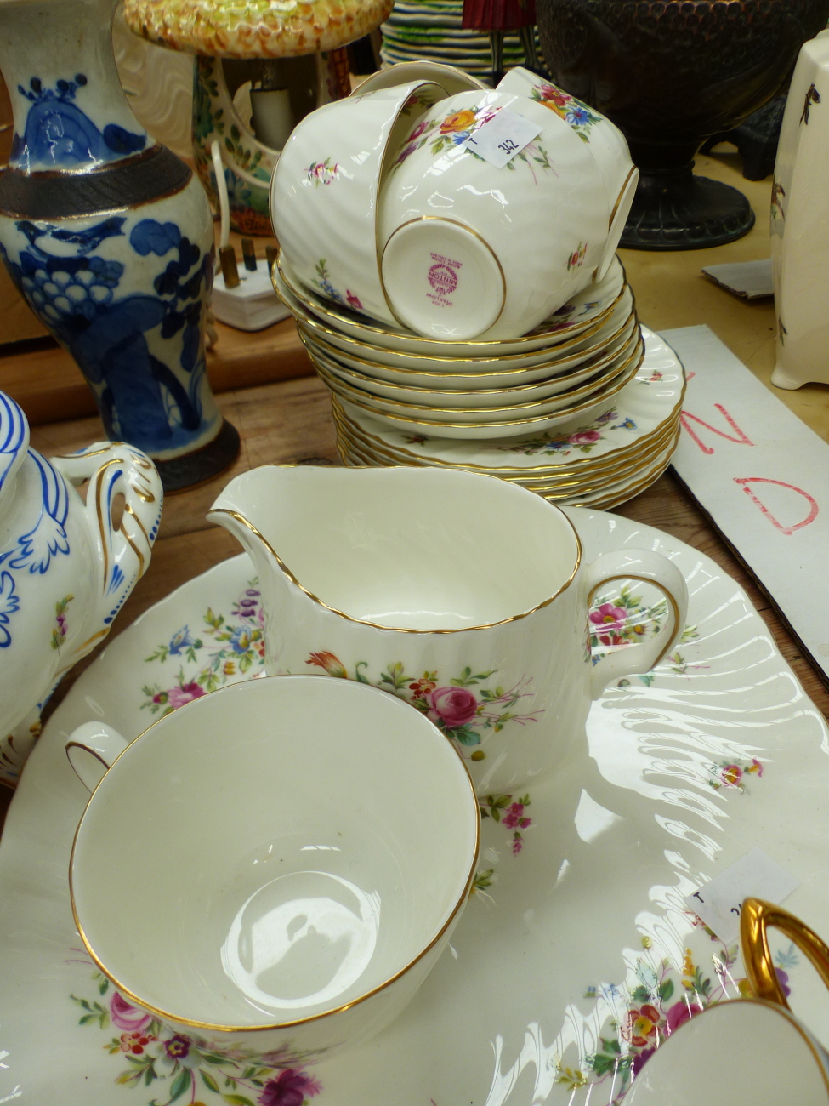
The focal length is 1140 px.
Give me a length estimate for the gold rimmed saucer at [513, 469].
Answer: 0.150 metres.
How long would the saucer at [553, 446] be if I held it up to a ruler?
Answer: 0.145 metres.
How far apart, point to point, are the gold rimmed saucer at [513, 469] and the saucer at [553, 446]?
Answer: 0.031 metres.
